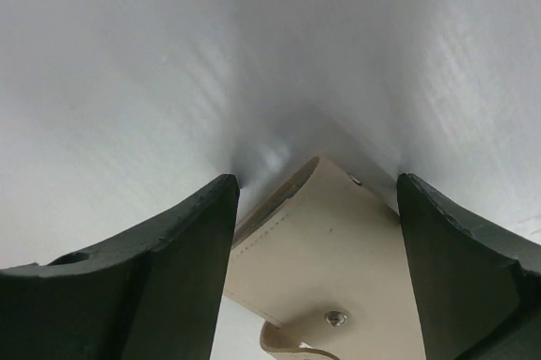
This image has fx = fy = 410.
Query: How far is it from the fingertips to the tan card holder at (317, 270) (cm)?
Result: About 4 centimeters from the tan card holder at (317, 270).
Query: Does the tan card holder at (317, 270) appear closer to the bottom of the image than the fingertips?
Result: Yes.
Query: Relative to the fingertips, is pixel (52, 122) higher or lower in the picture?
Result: Pixel (52, 122) is higher in the picture.
